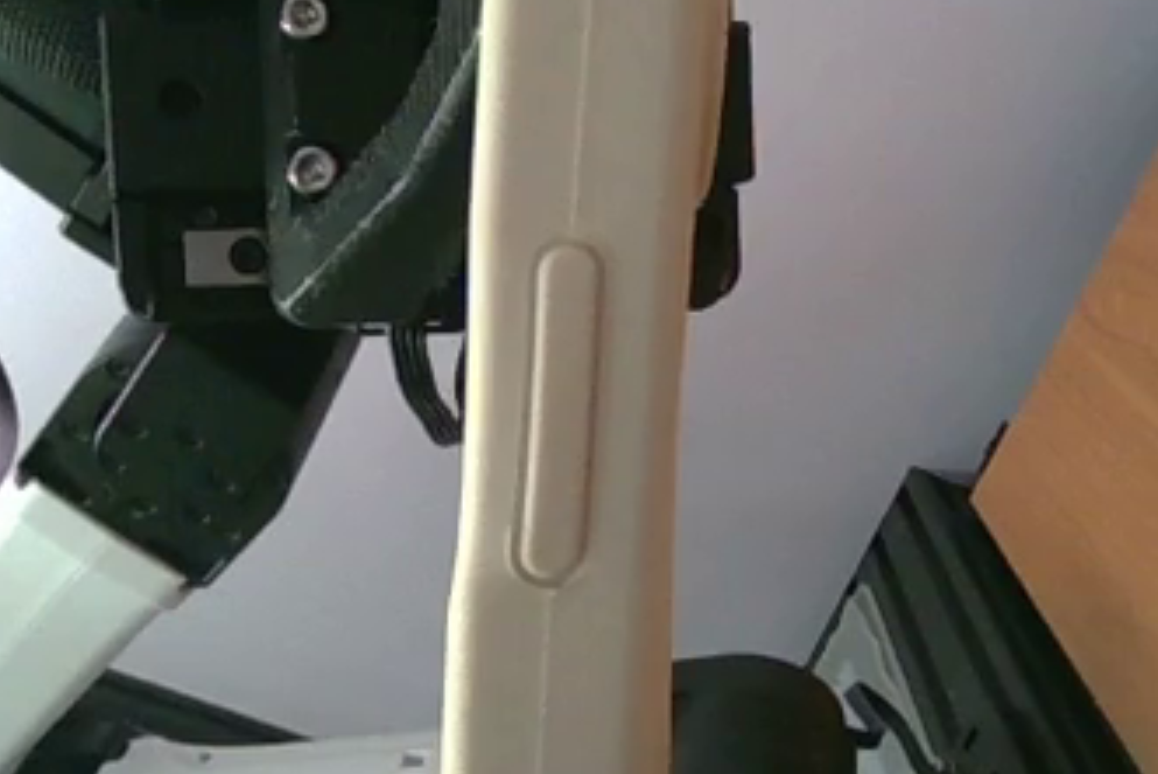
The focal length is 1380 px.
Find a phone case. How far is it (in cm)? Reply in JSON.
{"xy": [585, 113], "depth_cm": 7.3}
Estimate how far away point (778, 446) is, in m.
0.721
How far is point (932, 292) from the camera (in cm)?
68.5
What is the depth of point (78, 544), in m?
0.355
